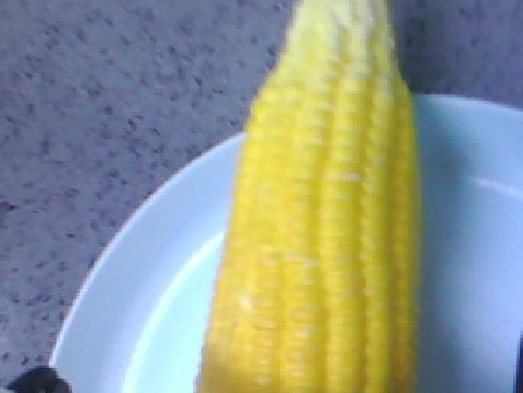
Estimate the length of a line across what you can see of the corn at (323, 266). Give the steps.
Real size ≈ 4.1 cm
Edge pixels: (224, 254), (417, 279)
Apparent size = √((417 − 224)² + (279 − 254)²) = 195 px
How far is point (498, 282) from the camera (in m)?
0.170
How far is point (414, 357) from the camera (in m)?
0.144
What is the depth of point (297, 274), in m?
0.138
